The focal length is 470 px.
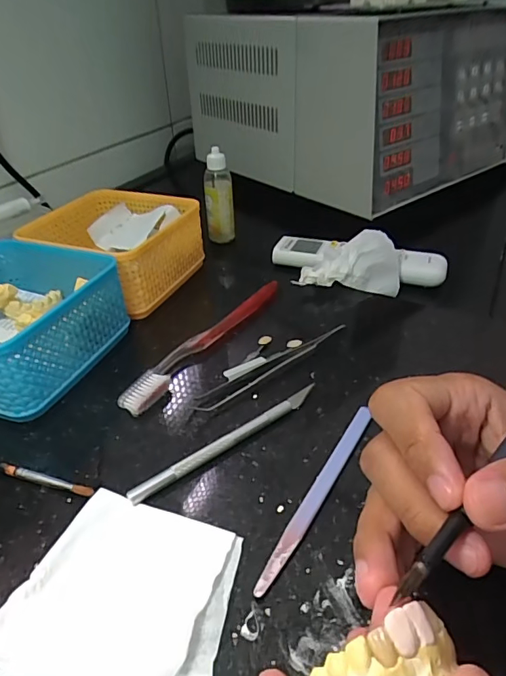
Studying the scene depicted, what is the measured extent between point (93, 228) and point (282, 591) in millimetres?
375

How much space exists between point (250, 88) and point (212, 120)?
0.379ft

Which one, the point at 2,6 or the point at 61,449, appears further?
the point at 2,6

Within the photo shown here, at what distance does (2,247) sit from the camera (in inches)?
15.64

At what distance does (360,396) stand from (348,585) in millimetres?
129

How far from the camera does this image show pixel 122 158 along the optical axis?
0.81 m

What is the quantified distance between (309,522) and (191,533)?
61 mm

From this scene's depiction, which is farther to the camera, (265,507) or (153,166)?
(153,166)

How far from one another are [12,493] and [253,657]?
0.16 metres

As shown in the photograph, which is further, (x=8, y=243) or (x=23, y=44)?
(x=23, y=44)

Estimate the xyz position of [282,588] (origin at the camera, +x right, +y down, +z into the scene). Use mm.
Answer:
(14, 117, 221)

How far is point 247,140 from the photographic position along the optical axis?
67.1 cm

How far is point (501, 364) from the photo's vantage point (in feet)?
1.10

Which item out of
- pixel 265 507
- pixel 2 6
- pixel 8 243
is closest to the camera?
pixel 265 507

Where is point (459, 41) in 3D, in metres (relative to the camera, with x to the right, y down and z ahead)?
(0.243, -0.348, 0.554)

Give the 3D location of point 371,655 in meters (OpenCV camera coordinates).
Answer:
(0.032, 0.086, 0.127)

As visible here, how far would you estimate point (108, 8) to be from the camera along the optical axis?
2.011ft

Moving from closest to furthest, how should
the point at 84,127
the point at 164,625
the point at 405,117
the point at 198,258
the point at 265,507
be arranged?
the point at 164,625 → the point at 265,507 → the point at 198,258 → the point at 405,117 → the point at 84,127

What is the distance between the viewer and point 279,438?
11.55 inches

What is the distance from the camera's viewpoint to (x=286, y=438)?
0.29 meters

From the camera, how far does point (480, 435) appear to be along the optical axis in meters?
0.19

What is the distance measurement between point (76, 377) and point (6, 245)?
14.4 centimetres

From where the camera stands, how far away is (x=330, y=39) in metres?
0.50
